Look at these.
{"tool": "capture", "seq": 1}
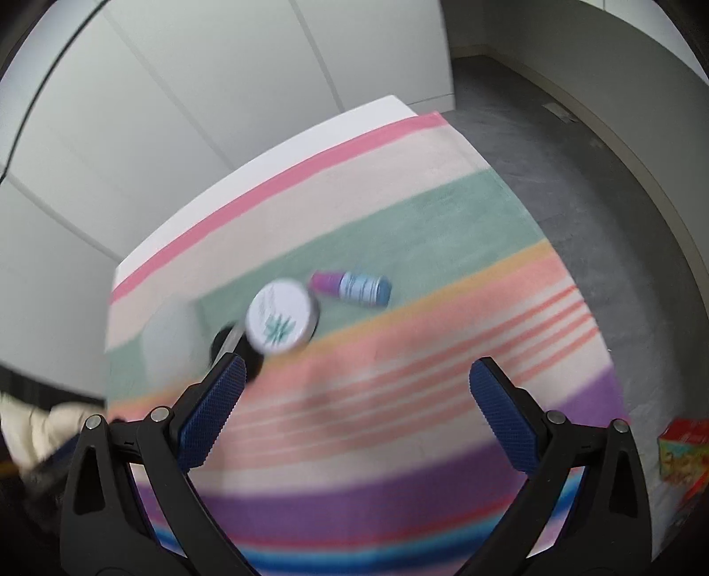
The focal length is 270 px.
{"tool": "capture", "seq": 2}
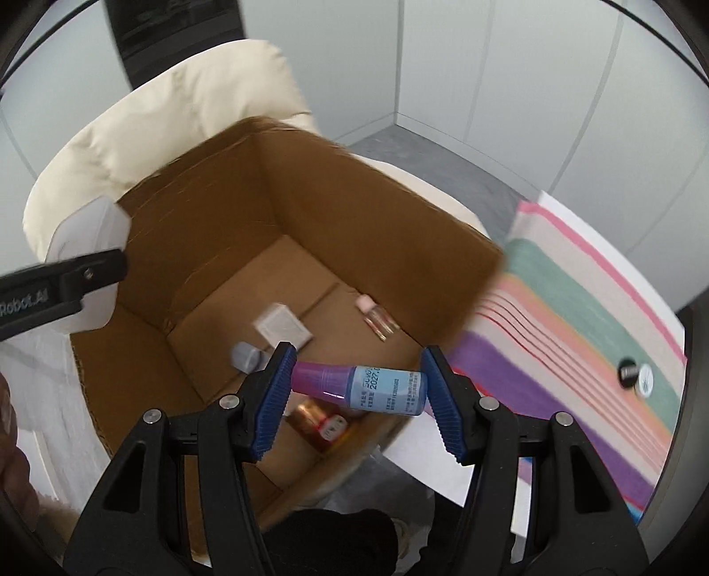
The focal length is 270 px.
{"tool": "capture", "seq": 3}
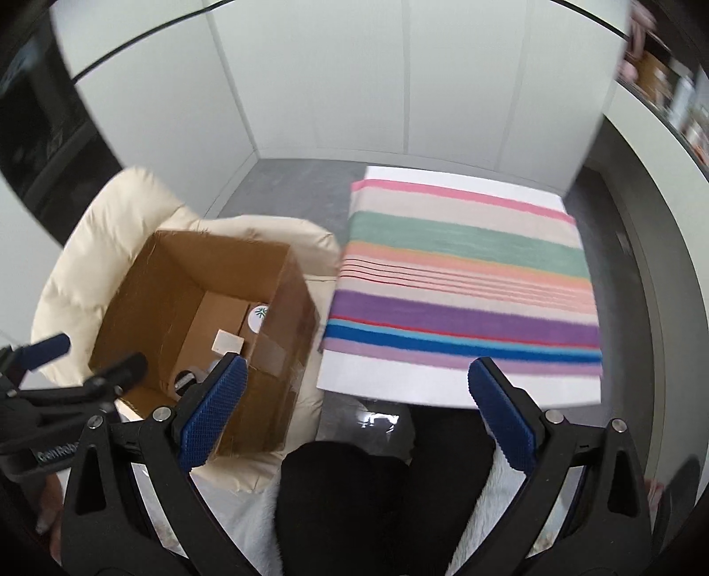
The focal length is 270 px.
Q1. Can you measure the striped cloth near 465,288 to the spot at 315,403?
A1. 0.349 metres

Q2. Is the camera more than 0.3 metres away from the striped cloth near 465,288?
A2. yep

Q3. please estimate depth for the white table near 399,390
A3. 0.404 metres

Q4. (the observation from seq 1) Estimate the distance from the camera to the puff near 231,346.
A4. 0.198 metres

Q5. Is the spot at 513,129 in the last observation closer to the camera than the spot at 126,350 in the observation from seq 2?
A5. nope

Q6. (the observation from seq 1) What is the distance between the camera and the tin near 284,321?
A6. 0.195 metres

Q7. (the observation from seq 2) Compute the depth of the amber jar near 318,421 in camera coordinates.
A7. 0.253 metres

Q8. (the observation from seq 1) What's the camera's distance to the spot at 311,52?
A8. 0.617 metres

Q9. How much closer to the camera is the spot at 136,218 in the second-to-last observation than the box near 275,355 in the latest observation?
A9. 0.107 metres

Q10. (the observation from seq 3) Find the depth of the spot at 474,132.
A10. 1.039 metres

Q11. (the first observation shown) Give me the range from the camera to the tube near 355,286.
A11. 0.188 metres

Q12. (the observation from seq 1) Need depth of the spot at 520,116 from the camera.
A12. 0.807 metres

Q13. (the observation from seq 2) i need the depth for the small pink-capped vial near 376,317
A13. 0.357 metres

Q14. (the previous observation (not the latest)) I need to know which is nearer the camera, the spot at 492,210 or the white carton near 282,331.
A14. the white carton near 282,331

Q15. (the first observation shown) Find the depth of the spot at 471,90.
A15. 0.943 metres

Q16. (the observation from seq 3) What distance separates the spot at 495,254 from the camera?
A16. 0.509 metres

